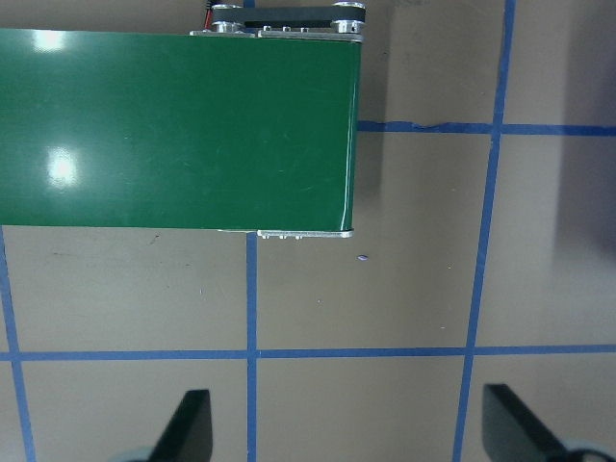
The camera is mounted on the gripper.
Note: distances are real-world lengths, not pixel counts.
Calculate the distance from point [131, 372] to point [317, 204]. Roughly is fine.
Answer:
The distance is about 29 cm.
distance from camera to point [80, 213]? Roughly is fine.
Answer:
It's roughly 36 cm from the lens.
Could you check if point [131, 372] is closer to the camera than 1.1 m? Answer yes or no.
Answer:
Yes
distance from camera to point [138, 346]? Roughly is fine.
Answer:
47 cm or so.
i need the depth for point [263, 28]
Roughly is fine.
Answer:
That's 34 cm.
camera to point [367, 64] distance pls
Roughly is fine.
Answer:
Estimated at 42 cm.
